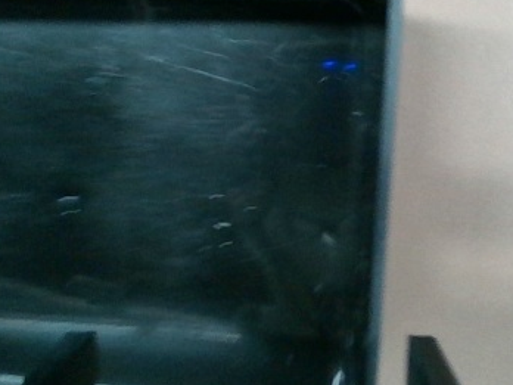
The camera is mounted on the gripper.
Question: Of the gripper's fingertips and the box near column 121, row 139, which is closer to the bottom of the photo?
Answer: the gripper's fingertips

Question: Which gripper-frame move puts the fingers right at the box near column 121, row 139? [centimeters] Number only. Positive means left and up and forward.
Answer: [7.6, 4.8, 13.3]

